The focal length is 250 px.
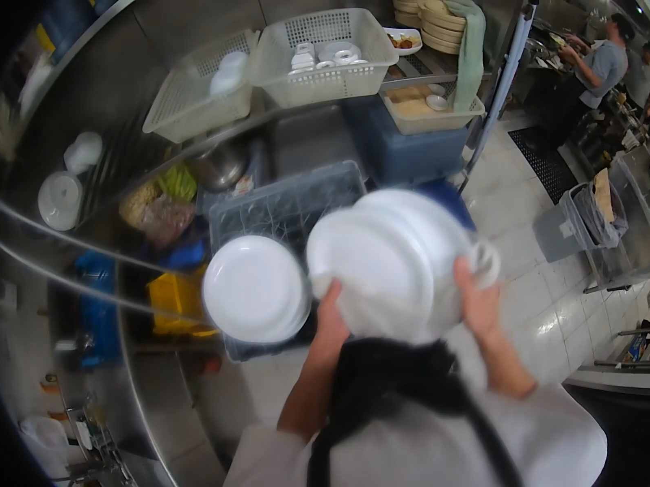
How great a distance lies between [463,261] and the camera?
28.4 cm

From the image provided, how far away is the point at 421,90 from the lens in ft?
2.33

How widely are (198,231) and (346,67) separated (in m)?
0.92

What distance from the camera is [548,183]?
4.575 ft

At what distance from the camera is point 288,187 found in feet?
2.47

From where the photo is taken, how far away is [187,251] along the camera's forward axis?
107.7 cm

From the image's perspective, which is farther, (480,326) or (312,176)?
(312,176)

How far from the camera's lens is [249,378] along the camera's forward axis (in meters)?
1.26

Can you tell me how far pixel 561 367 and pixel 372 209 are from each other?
189.5 centimetres

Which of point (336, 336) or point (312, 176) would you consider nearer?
point (336, 336)

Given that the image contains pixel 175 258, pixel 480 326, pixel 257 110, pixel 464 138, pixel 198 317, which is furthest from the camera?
pixel 175 258

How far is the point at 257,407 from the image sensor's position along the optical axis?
131.0cm

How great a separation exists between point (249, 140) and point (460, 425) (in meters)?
1.11

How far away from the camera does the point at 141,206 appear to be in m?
0.92

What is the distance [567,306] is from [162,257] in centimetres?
253.6

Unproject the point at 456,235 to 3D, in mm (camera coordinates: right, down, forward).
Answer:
(166, -10, 289)

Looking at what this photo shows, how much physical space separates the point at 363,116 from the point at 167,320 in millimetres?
1143

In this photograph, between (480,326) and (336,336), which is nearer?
(480,326)

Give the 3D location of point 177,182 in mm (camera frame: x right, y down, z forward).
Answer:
(-661, -266, 956)

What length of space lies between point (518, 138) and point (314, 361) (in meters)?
2.30

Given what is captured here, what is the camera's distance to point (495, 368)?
0.889ft

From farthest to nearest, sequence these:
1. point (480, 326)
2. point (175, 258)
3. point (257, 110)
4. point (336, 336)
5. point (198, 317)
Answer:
1. point (175, 258)
2. point (198, 317)
3. point (257, 110)
4. point (336, 336)
5. point (480, 326)

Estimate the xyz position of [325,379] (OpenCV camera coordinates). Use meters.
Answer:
(-0.005, 0.255, 0.424)
